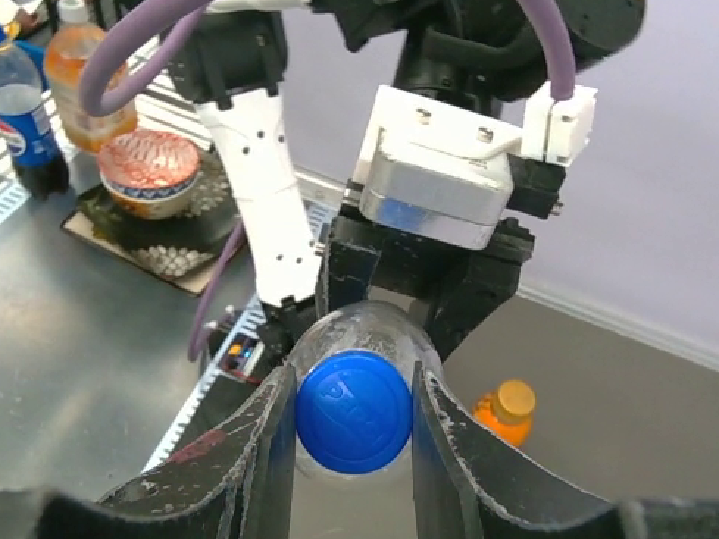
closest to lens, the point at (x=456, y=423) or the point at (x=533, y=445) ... point at (x=456, y=423)
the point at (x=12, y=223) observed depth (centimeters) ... 75
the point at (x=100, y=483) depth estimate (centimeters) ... 57
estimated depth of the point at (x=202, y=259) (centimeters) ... 72
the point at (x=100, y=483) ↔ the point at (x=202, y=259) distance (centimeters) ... 28
